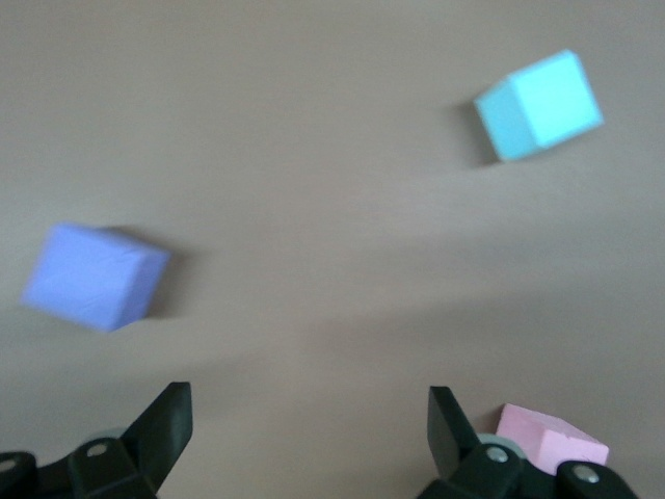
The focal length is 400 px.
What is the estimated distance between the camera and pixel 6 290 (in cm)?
32.3

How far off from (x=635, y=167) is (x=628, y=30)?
0.14 metres

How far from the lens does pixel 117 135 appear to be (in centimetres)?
33.4

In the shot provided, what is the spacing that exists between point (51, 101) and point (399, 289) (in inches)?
13.12

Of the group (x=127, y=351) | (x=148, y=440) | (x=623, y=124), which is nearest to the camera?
(x=148, y=440)

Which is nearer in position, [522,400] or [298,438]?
[298,438]

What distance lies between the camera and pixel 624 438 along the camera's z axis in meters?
0.39

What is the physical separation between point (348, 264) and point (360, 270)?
12 millimetres

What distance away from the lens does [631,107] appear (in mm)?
397

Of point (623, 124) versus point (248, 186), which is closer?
point (248, 186)

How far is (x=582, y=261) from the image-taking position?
15.32 inches

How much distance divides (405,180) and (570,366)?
241mm

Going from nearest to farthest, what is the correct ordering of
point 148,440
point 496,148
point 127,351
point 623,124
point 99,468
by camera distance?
1. point 99,468
2. point 148,440
3. point 127,351
4. point 496,148
5. point 623,124

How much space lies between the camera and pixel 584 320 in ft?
1.28

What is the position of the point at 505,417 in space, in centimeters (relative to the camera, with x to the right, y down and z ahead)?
(15.6, 15.0, 36.7)

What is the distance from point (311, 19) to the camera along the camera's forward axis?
1.168 feet

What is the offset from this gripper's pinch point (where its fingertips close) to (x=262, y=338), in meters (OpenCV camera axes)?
(-0.053, 0.011, 0.185)

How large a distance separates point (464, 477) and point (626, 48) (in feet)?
1.55

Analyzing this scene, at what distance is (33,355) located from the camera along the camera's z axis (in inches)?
12.80

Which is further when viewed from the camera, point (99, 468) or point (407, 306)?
point (407, 306)

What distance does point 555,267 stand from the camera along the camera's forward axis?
0.39 meters

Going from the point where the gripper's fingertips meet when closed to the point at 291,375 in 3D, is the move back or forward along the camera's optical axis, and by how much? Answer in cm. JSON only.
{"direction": "forward", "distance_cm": 18.8}

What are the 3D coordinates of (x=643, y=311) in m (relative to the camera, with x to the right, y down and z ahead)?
(0.307, 0.057, 0.397)

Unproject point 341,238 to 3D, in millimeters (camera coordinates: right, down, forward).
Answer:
(5, -14, 359)

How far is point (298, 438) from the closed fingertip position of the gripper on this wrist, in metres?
0.21

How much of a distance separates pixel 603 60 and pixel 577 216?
157 mm

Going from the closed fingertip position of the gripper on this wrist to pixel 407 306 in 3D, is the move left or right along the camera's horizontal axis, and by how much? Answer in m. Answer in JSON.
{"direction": "right", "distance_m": 0.076}
